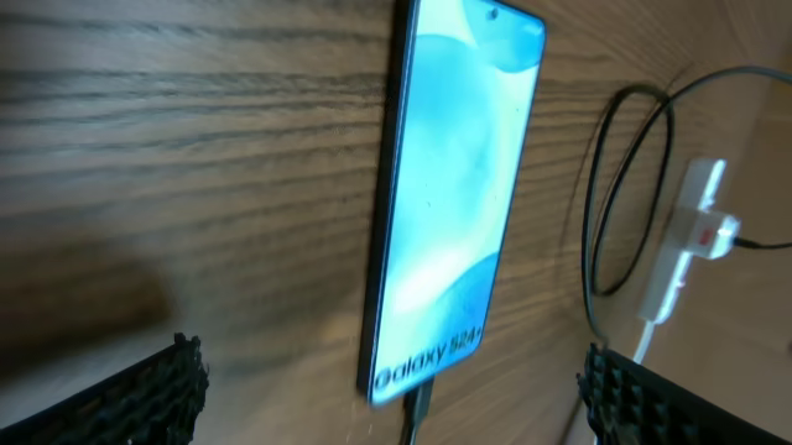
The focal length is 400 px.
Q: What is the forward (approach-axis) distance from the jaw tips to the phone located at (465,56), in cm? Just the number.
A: 7.7
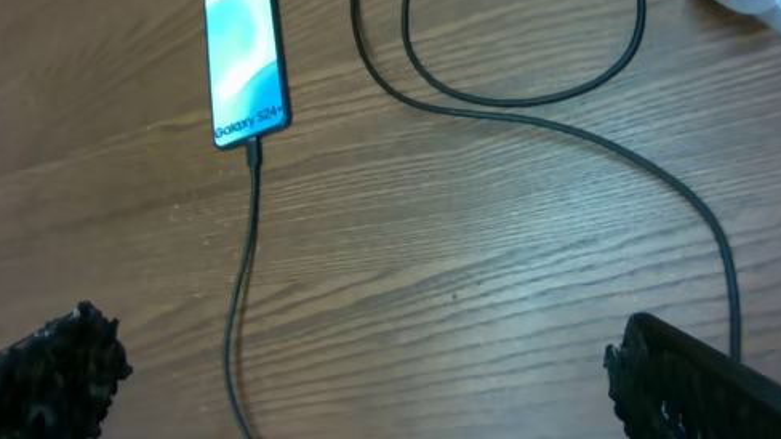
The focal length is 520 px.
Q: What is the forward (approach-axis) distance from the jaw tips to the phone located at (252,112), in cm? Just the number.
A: 32.6
